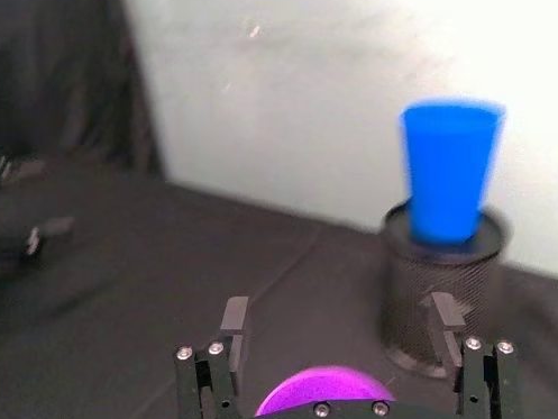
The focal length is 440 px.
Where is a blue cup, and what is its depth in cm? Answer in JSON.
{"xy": [449, 135], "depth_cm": 25.7}
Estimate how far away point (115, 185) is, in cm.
64.2
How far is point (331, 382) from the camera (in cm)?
20.9
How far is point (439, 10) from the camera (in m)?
0.656
